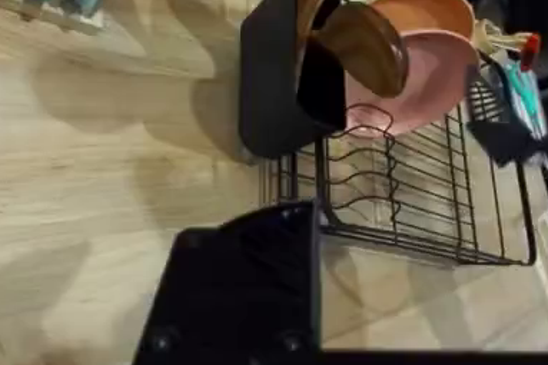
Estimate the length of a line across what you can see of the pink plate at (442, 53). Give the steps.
True span: about 17.2 cm
Edges: (348, 129), (469, 42)
Span in the image = sqrt((469 - 348)^2 + (129 - 42)^2) = 149 px
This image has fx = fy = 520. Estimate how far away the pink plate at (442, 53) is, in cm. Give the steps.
Depth = focal length * true span / span in the image = 520 * 17.2 / 149 = 60.0 cm
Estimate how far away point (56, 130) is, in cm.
38.7
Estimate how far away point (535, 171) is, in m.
1.00
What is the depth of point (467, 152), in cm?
83.2
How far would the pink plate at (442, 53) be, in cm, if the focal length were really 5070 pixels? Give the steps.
Depth = focal length * true span / span in the image = 5070 * 17.2 / 149 = 585.3 cm
